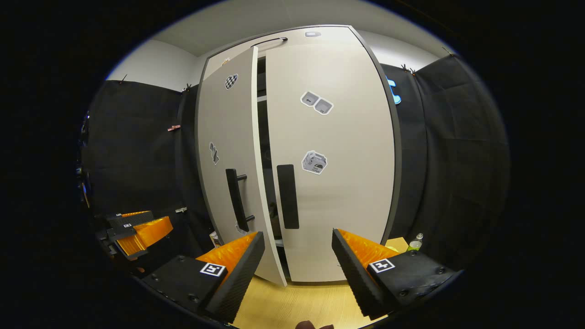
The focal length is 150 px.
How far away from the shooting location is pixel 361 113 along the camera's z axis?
277 mm

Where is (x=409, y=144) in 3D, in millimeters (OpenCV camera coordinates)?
(839, -197, 809)

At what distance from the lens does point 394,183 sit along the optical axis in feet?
0.900

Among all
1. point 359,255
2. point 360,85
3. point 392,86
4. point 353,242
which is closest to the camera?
point 359,255

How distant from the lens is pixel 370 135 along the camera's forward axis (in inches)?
11.07

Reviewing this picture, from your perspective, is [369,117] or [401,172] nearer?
[369,117]

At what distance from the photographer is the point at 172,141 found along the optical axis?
3.359ft

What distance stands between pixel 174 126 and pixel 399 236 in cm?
239.9

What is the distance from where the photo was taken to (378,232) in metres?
0.308

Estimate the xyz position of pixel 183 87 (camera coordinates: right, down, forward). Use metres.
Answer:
(-1.343, -1.121, 1.131)

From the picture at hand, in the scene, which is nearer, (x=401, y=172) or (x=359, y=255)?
(x=359, y=255)

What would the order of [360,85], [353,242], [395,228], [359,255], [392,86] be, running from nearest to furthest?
[359,255]
[353,242]
[360,85]
[392,86]
[395,228]

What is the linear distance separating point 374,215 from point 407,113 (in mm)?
995

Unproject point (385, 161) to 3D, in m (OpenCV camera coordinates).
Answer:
(0.202, -0.017, 0.281)

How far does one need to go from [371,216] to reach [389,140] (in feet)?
0.692

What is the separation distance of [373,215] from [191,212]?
1.381 m

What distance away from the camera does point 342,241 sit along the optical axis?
10.9cm

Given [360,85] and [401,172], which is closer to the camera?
[360,85]

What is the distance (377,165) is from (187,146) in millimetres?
1402

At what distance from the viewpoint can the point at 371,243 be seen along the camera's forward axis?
96 millimetres

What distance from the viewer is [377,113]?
0.266 m

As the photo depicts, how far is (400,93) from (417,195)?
91.2 centimetres

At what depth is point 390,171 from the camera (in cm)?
28.0
